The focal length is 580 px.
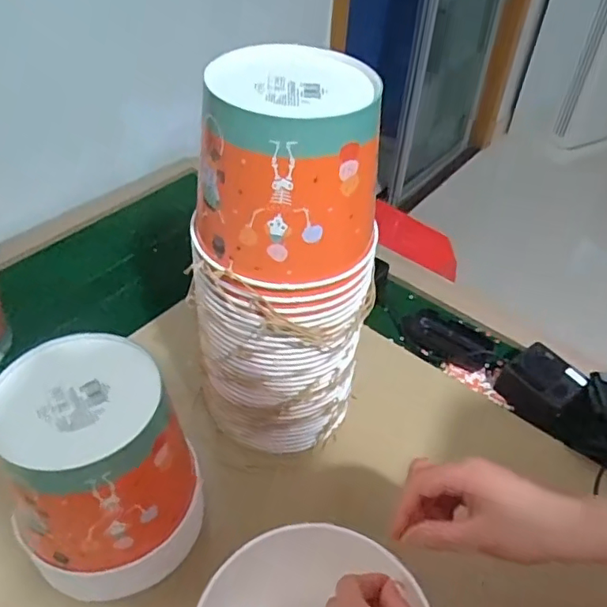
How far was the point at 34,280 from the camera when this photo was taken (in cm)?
79.2

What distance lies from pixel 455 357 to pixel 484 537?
1.249 ft

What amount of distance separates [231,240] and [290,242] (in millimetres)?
48

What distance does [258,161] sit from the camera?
0.398 meters

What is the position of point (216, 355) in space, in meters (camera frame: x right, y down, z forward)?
(-0.082, 0.049, 0.550)

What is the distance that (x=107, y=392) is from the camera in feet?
1.501

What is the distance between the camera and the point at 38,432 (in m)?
0.426

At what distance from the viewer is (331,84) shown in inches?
17.25

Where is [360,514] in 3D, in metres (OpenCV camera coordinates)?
(0.060, 0.219, 0.603)

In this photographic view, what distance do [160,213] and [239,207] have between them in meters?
0.479

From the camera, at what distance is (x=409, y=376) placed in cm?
71.3

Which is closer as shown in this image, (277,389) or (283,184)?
(283,184)

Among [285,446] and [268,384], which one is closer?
[268,384]

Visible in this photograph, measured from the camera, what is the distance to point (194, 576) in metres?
0.551

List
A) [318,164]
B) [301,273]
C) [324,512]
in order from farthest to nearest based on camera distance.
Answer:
[324,512] > [301,273] > [318,164]

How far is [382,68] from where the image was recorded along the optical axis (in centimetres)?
242.5

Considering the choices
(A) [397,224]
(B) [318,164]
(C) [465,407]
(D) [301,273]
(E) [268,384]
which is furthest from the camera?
(A) [397,224]

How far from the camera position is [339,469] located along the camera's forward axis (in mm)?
619

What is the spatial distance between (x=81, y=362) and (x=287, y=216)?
0.689ft

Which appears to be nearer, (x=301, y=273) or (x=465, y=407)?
(x=301, y=273)

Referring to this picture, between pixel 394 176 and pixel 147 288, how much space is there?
1807mm

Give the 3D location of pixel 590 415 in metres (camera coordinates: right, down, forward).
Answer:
(0.322, 0.125, 0.649)

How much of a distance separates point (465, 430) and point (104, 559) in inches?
15.96
